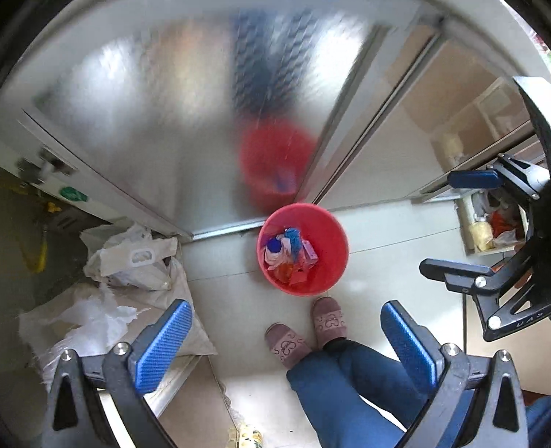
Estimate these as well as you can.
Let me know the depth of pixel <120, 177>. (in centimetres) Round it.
The camera is 24 cm from pixel <120, 177>.
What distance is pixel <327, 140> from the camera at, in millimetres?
Roughly 281 mm from the viewpoint.
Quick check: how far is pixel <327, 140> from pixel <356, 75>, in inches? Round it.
Close to 5 in.
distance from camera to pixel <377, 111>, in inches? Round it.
The depth is 9 in.
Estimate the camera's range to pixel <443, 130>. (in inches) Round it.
Somewhere near 10 in.
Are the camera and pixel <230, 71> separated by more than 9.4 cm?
yes
